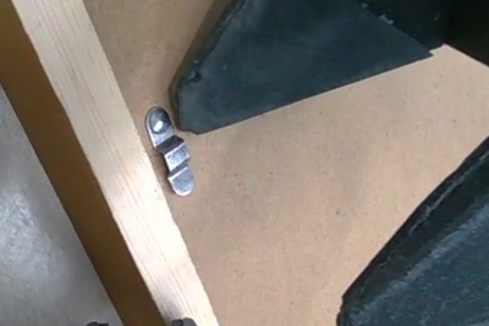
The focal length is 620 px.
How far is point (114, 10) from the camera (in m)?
0.14
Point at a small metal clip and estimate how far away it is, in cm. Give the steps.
Position in the image: (170, 147)
Edge pixels: (154, 109), (189, 193)
Span in the image = sqrt((189 - 154)^2 + (193 - 109)^2) = 91 px
Real span: about 2.3 cm
Depth = focal length * real span / span in the image = 620 * 2.3 / 91 = 15.7 cm
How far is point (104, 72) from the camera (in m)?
0.13
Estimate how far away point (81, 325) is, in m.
0.16
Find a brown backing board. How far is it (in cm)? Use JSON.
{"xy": [315, 173], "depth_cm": 19.3}
